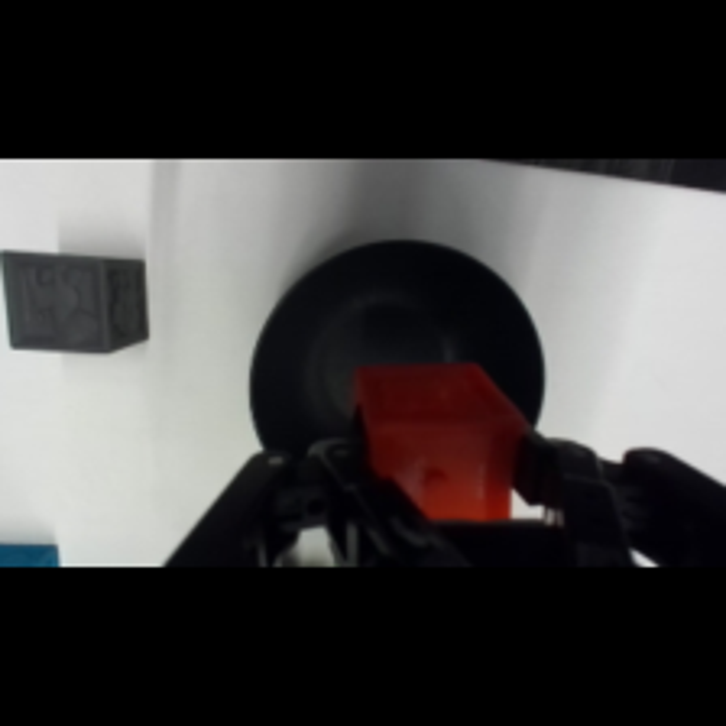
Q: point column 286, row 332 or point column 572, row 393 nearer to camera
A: point column 286, row 332
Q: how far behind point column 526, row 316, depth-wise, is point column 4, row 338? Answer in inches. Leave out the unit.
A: 1.8
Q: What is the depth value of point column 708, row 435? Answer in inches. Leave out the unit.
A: 12.6
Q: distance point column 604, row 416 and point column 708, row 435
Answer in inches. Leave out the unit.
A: 3.7
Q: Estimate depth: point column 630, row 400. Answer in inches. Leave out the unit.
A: 12.2
